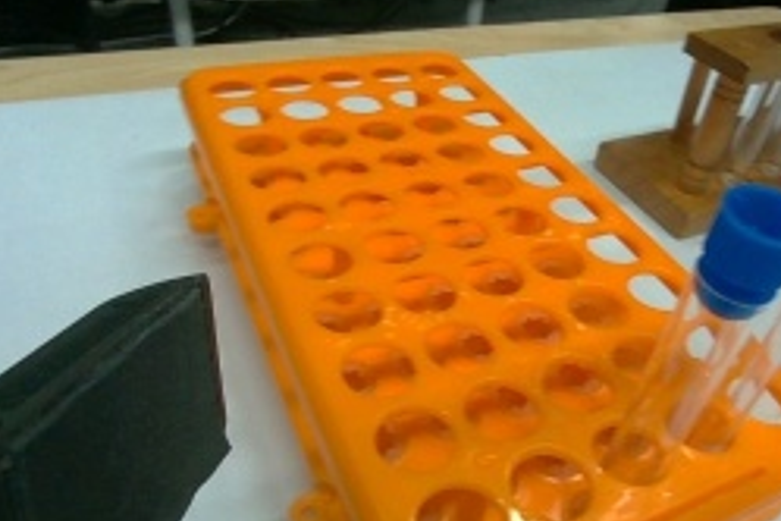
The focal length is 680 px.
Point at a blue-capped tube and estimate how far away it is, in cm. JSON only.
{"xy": [763, 236], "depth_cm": 10.5}
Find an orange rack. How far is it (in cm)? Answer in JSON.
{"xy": [459, 284], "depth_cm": 19.7}
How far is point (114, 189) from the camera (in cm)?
28.6
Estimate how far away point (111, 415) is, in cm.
6.7
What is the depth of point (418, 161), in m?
0.252
